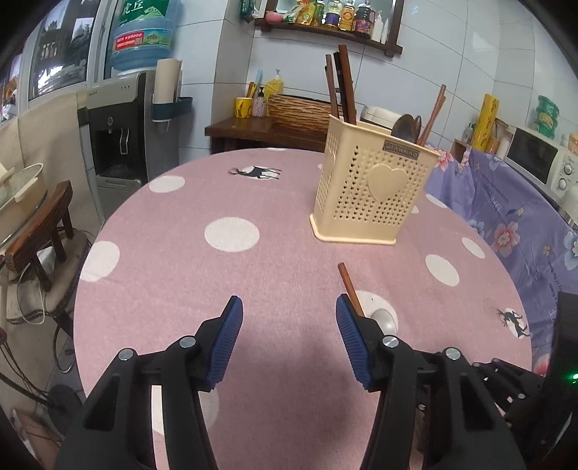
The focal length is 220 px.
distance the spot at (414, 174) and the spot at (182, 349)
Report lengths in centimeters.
28.5

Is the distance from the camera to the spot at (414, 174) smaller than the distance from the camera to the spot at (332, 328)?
No.

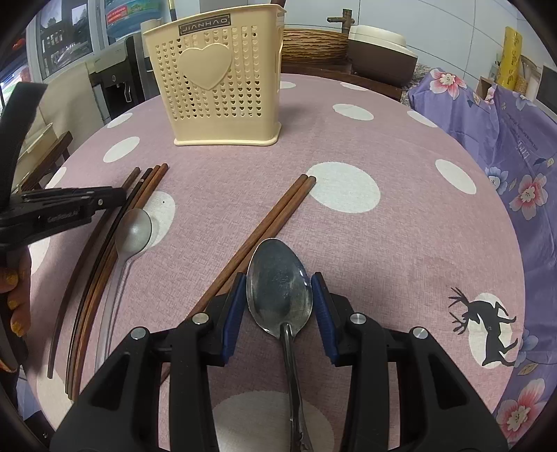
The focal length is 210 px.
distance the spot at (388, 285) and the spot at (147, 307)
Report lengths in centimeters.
16.2

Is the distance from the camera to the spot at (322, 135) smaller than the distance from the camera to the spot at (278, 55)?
No.

